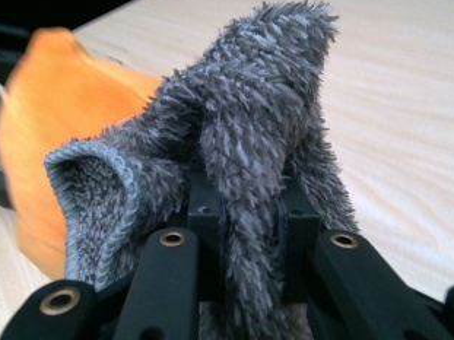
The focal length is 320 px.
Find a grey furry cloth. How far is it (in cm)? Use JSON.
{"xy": [228, 123], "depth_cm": 8.1}
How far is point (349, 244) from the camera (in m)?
0.068
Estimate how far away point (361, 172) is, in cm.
22.4
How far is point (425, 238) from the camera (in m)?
0.183
